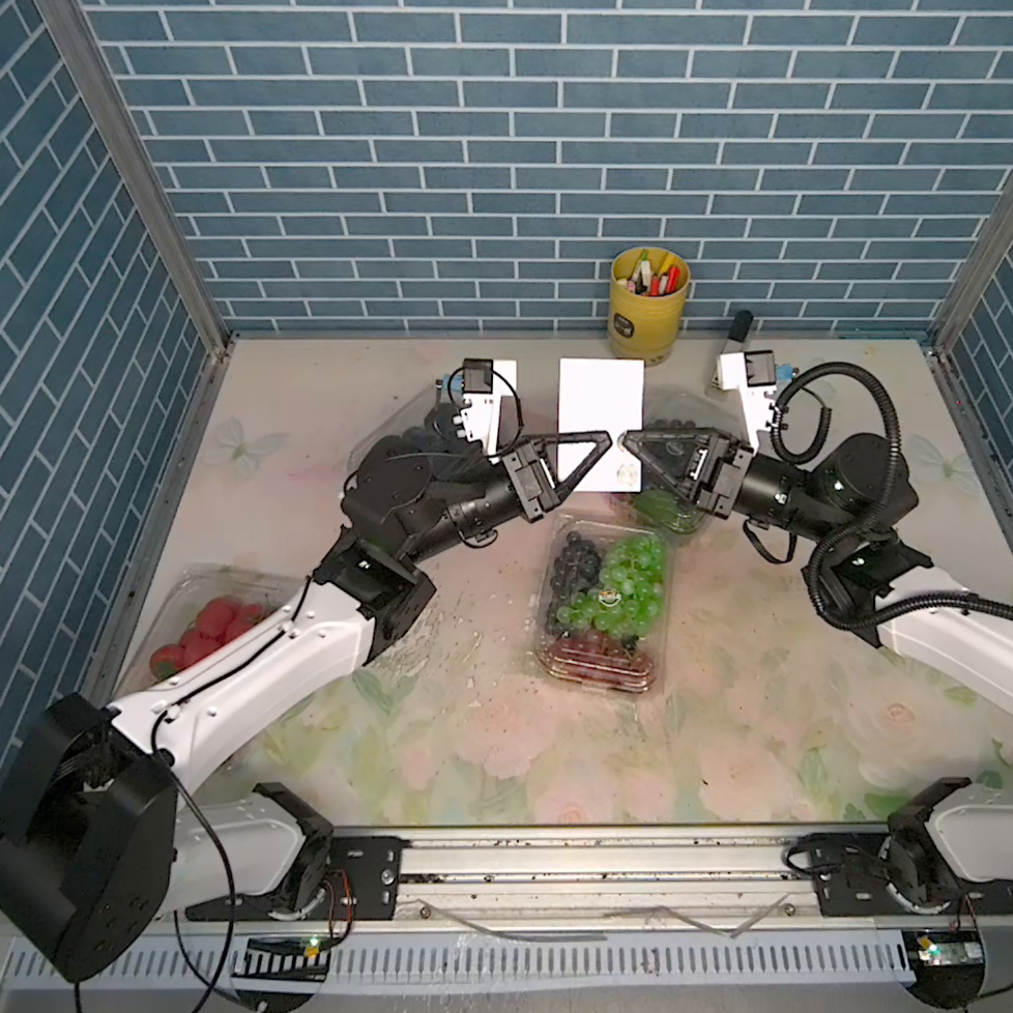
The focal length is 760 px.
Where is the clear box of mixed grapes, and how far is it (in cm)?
(606, 586), 87.3 cm
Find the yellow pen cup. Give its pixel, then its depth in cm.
(647, 295), 109.9 cm
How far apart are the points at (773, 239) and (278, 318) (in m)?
0.80
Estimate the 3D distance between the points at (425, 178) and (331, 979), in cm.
91.5
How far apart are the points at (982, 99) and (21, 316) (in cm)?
115.7
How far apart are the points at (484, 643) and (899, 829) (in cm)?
46.3
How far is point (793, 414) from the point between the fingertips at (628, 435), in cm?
14.8
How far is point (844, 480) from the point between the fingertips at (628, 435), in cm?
18.9
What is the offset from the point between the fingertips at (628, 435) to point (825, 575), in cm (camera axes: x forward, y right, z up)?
-6.3, 15.5, -11.2
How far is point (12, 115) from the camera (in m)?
0.80
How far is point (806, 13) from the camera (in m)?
0.88
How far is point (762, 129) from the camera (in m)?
1.00
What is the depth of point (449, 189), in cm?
106.9
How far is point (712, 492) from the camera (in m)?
0.64
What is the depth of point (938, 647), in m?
0.56
